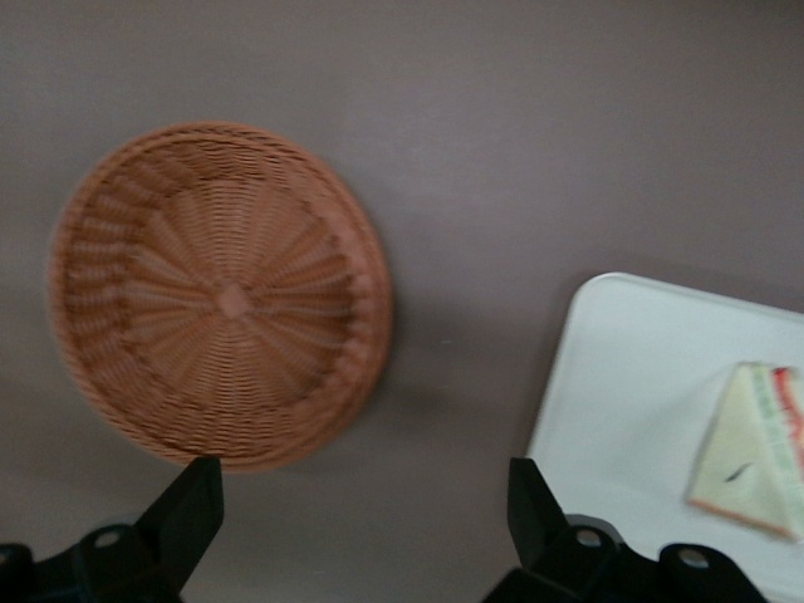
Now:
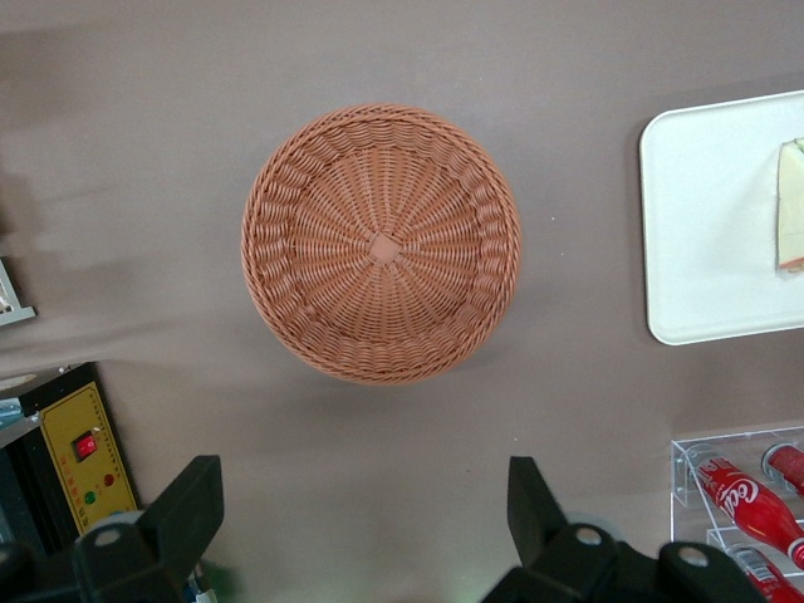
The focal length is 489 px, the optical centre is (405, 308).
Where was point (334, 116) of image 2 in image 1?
[214, 127]
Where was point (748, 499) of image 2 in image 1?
out of view
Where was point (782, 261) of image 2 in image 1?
[693, 497]
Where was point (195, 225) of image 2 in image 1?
[35, 187]
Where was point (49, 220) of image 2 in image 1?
out of view
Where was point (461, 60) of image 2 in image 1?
[402, 121]
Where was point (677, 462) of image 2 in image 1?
out of view
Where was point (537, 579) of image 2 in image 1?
on the gripper
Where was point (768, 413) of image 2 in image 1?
out of view
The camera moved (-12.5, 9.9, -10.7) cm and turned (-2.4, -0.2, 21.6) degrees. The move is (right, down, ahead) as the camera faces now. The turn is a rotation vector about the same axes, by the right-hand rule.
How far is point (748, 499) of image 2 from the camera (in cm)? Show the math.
In image 1: out of view, so can't triangulate
Depth by eye ≈ 51.0 cm
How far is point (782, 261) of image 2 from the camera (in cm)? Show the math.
In image 1: (693, 497)
Lens distortion: small
Corrected for the turn = (693, 497) rotated by (2.4, 0.2, -21.6) degrees = (738, 357)
Parallax in y = 357 - 261 = 96 px
Pixels from centre = 357 - 308 = 49 px
Depth = (focal length · move down - pixels from centre · move ahead) / parallax = (489 · 9.9 - 49 · (-10.7)) / 96 = (4841.1 - (-524.3)) / 96 = 5365.4 / 96 = 55.9 cm
